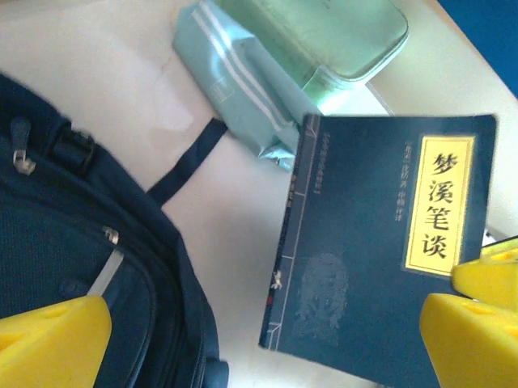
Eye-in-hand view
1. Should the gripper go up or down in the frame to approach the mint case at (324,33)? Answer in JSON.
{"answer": "up"}
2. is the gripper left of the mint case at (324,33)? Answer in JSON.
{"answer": true}
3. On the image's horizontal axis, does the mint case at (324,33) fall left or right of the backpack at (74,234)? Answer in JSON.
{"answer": "right"}
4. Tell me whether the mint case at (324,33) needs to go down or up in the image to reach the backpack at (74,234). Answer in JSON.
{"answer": "down"}
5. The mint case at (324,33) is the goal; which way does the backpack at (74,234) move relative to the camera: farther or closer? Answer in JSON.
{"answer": "farther"}
